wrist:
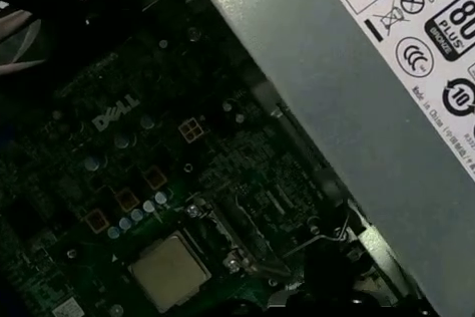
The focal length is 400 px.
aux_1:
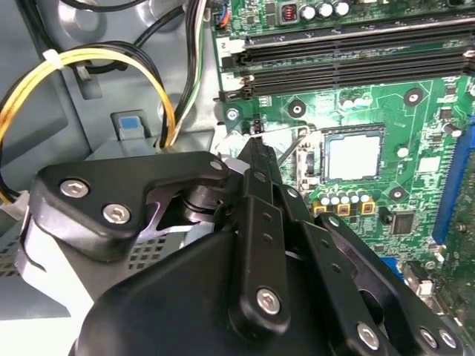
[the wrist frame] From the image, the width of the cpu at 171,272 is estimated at 3.3 centimetres.
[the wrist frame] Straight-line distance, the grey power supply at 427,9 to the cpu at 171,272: 18.8 centimetres.
